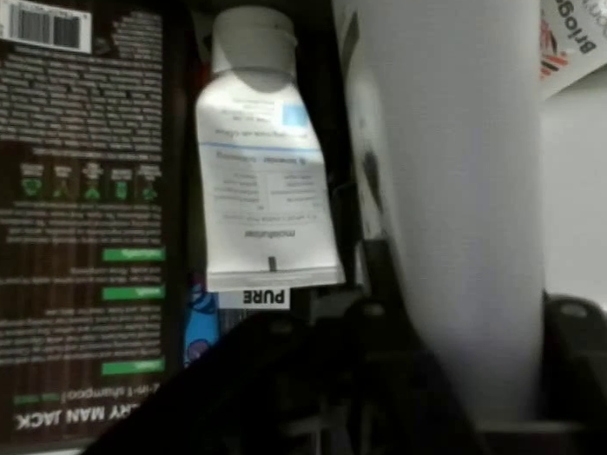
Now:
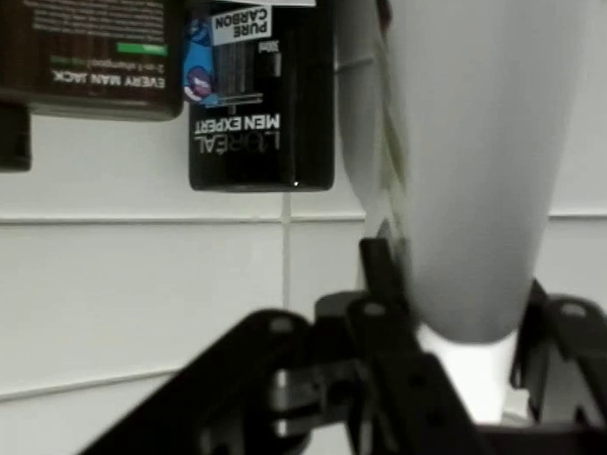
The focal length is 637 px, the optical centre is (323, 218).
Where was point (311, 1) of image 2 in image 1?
[338, 276]
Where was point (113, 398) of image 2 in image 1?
out of view
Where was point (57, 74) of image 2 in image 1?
[22, 419]
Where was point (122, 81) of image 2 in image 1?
[106, 413]
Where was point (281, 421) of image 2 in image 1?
on the gripper
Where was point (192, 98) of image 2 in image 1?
hidden
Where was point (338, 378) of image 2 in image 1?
on the gripper
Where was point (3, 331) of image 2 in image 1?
out of view
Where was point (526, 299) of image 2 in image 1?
on the gripper
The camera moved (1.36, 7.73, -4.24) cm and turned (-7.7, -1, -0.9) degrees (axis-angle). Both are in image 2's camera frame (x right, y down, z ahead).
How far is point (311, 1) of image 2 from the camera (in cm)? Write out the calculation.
In image 1: (338, 276)
Lens distortion: small
With the camera's turn undone = (338, 276) rotated by (7.7, 1, 0.9) degrees = (349, 191)
Parallax in y = 191 - 1 = 190 px
Pixels from centre = 191 - 218 = -27 px
Depth = (focal length · move down - pixels from centre · move ahead) / parallax = (637 · 7.73 - (-27) · (-4.24)) / 190 = (4924.01 - 114.48) / 190 = 4809.53 / 190 = 25.3 cm
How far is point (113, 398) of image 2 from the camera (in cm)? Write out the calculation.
In image 1: out of view, so can't triangulate
Depth by eye ≈ 28.8 cm
